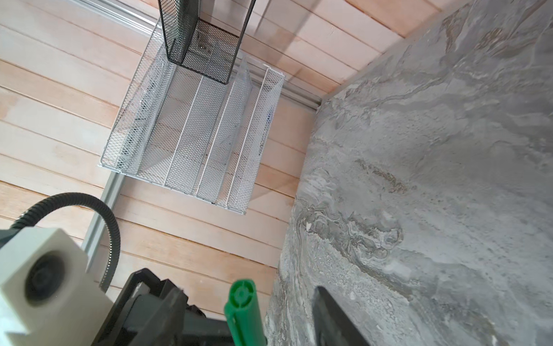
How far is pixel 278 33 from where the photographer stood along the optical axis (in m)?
0.540

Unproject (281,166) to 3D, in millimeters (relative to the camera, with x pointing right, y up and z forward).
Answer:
(9, 18, 680)

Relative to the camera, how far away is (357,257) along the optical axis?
0.369 m

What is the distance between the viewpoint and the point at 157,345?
6.1cm

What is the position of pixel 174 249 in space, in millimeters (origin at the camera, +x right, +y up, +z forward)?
(-259, -179, 575)

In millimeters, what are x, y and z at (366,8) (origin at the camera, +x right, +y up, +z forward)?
(160, 278, 441)

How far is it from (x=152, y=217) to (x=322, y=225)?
1.328 feet

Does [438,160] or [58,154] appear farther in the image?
[58,154]

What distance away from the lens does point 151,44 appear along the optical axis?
1.575 feet

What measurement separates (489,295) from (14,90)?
0.872m

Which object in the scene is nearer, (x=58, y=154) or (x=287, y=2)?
(x=287, y=2)

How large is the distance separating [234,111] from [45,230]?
0.507m

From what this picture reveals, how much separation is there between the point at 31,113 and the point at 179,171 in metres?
0.374

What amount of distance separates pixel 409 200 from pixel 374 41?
1.074 ft

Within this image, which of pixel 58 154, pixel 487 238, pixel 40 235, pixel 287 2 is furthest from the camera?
pixel 58 154

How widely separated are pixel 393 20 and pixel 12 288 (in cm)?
56.2

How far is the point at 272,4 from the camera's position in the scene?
1.572ft

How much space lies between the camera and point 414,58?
38.7 cm

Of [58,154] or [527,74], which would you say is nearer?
[527,74]

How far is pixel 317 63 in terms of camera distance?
59.0 centimetres

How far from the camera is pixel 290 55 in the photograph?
0.589 metres

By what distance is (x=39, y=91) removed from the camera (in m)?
0.496

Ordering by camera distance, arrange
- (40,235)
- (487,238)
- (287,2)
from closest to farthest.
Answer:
(40,235)
(487,238)
(287,2)
